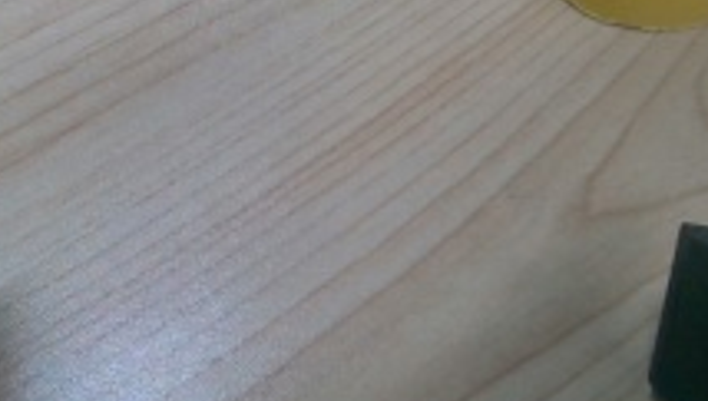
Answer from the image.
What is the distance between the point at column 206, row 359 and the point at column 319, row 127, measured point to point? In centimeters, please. Approx. 4.2 centimeters.
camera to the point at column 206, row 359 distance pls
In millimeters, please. Approx. 97 millimeters.
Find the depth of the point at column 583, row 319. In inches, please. Approx. 4.3 inches.
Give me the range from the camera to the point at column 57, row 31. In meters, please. Approx. 0.118 meters.
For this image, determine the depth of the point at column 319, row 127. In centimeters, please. Approx. 11.7 centimeters.
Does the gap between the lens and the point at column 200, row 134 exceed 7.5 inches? No.
